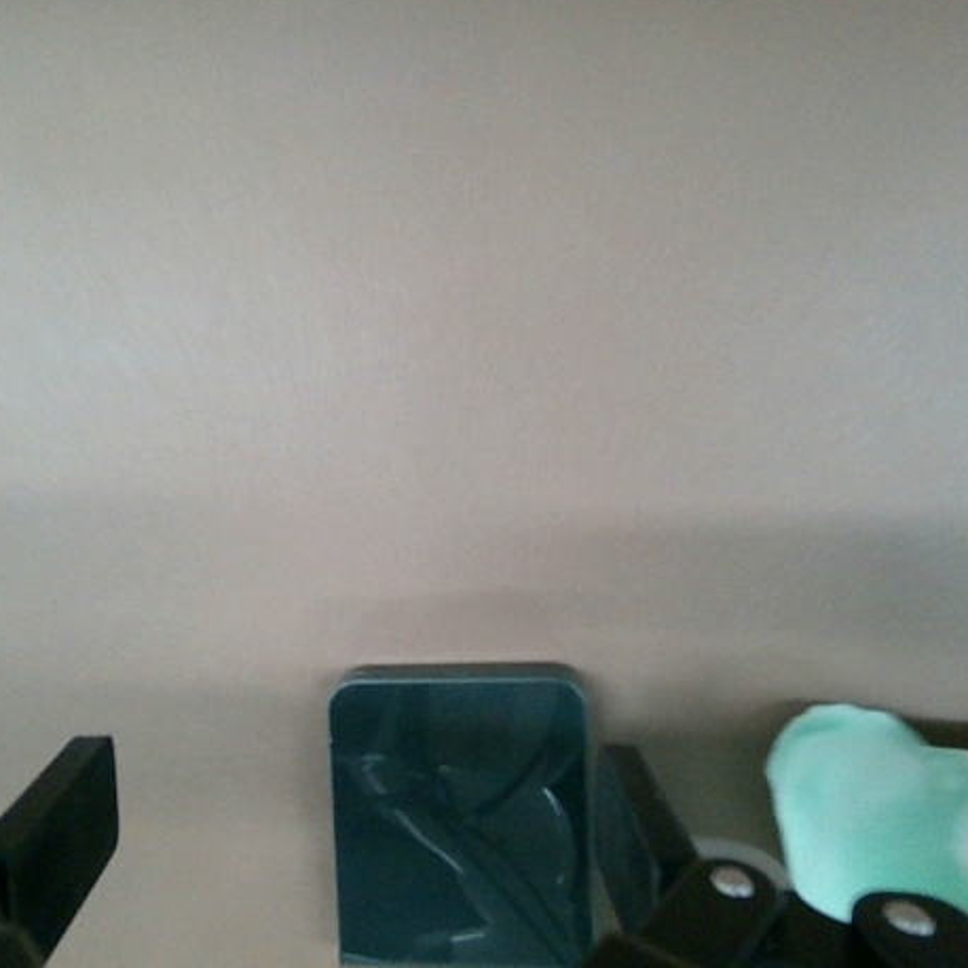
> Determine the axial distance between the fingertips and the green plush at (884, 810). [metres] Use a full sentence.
Measured along the approach axis, the fingertips are short of the green plush at (884, 810) by 0.006 m.
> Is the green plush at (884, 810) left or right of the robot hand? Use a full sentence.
To reach the green plush at (884, 810), the hand has to go right.
